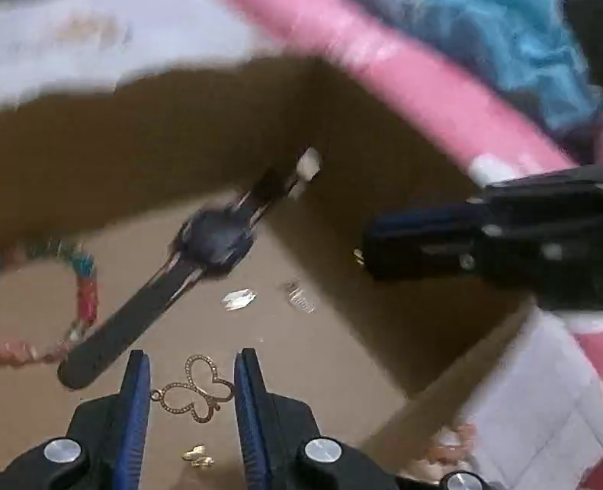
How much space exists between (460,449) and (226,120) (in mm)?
270

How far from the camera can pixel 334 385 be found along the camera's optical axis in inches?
10.96

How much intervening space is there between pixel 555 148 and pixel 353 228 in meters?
0.484

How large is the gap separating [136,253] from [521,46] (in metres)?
0.686

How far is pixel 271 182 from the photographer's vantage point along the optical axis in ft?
1.214

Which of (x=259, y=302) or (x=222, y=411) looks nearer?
(x=222, y=411)

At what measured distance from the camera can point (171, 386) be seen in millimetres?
238

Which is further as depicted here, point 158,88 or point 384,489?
point 158,88

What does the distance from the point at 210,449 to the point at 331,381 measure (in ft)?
0.288

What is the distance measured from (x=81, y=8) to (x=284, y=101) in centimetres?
37.6

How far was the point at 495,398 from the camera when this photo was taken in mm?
320

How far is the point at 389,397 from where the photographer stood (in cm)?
28.7

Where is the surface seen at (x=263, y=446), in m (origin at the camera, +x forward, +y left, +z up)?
(0.086, 0.006, -0.040)

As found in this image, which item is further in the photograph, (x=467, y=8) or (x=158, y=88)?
(x=467, y=8)

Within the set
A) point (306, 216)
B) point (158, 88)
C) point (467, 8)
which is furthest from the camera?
point (467, 8)

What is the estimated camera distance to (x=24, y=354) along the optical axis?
0.212 meters

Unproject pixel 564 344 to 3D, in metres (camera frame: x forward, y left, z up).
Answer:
(0.360, -0.237, -0.084)

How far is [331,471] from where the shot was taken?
0.076 metres

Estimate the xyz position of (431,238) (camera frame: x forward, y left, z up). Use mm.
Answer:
(164, -47, 2)

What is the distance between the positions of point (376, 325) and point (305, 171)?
0.133m

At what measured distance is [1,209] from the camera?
0.212 metres

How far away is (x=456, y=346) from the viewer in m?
0.310

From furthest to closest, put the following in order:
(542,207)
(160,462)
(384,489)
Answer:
(160,462), (542,207), (384,489)
